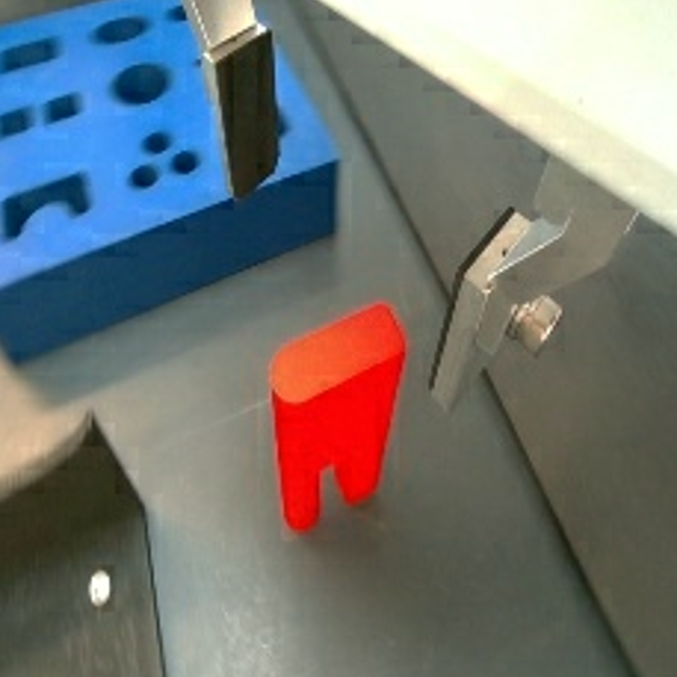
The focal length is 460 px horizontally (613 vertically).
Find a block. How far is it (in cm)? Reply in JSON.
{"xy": [96, 196], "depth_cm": 28.5}
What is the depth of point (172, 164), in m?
0.30
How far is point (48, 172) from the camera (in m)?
0.29
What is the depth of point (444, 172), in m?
0.33
